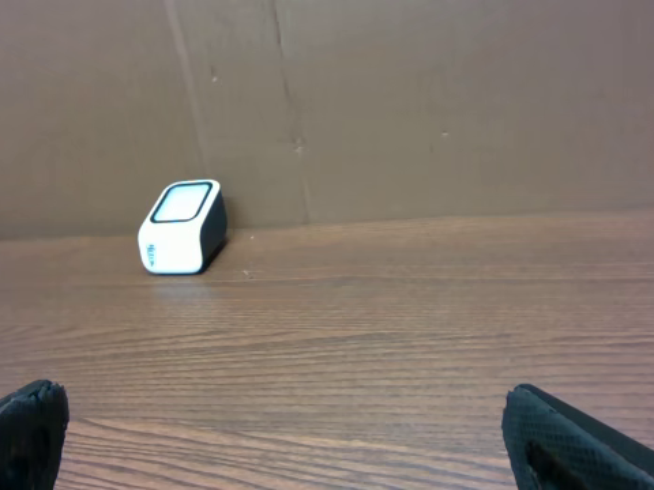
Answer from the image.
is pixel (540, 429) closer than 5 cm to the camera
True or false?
false
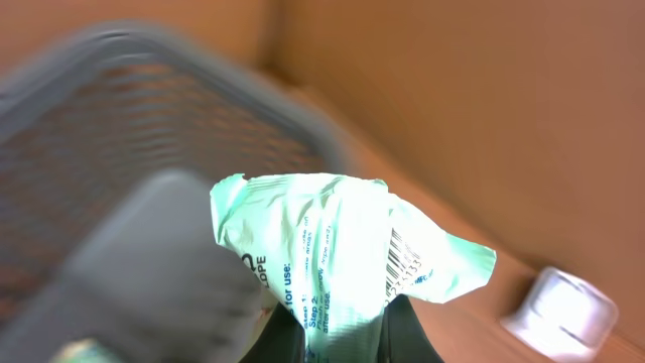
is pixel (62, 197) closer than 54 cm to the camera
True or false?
true
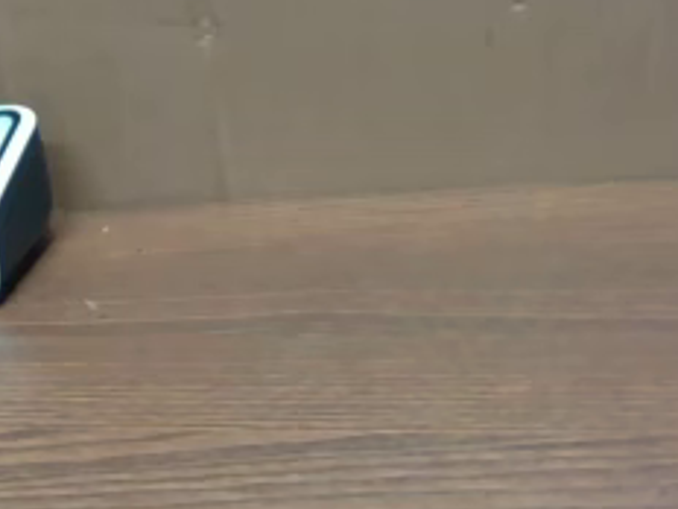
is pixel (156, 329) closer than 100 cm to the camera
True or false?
true
